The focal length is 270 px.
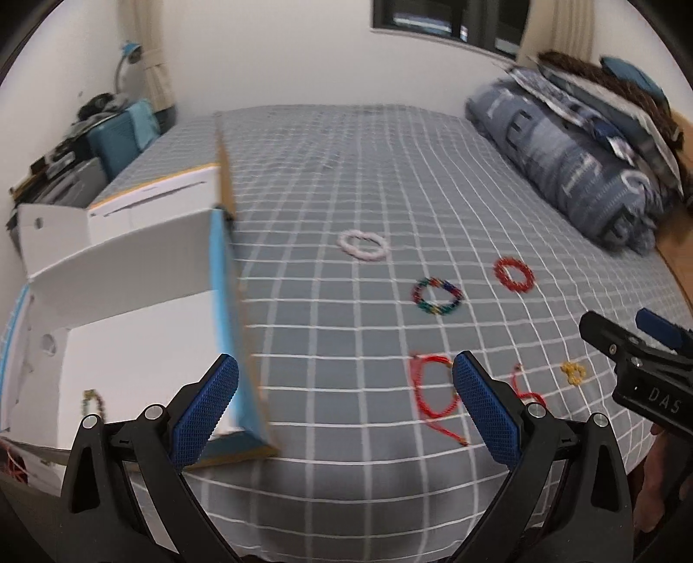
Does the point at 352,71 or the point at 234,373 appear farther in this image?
the point at 352,71

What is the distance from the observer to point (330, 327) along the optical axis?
0.295 meters

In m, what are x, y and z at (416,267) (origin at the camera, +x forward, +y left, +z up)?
(0.367, -0.101, 0.022)

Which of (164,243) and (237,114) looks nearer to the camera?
(164,243)

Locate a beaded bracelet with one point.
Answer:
[93,400]

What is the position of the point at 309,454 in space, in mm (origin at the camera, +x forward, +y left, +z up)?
(197, 30, -150)

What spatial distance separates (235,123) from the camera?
872 mm

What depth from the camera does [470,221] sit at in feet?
1.545

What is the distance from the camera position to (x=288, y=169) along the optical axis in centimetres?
62.0

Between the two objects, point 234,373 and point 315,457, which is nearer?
point 234,373

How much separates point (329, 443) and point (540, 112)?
1.009 meters

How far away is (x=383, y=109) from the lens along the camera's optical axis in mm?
943

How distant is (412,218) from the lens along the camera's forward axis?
0.467m

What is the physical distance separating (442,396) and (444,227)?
12.25 inches

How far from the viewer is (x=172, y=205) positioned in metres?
0.415

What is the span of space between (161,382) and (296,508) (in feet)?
0.638

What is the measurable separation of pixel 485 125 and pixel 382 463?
1175mm

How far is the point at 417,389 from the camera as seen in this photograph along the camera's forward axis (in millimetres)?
244
